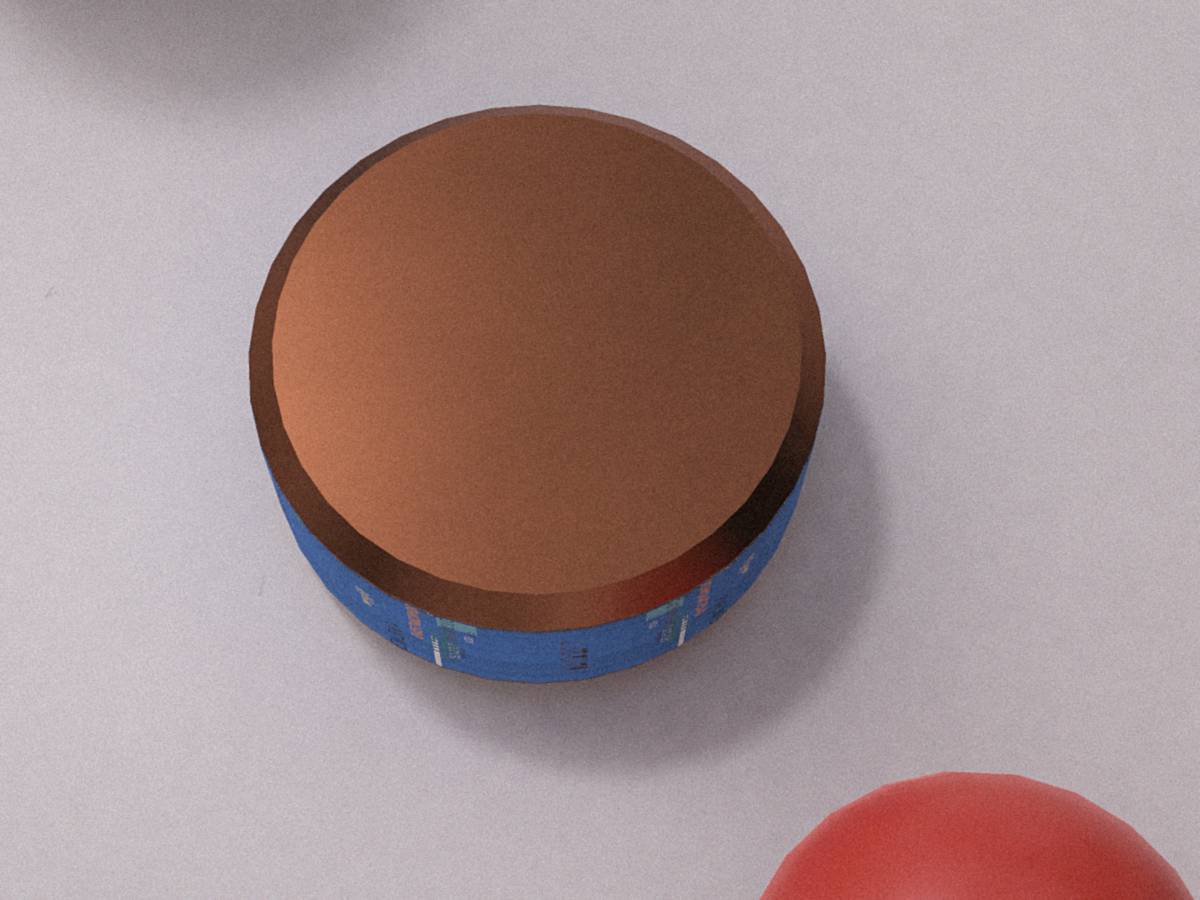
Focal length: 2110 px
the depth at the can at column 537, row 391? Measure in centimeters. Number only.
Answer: 30.4
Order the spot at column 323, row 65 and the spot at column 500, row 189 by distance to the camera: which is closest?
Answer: spot at column 500, row 189
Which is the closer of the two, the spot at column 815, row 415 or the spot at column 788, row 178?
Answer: spot at column 815, row 415
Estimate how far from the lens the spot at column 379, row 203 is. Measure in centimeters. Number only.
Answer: 31.5
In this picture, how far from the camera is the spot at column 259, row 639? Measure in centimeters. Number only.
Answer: 32.6
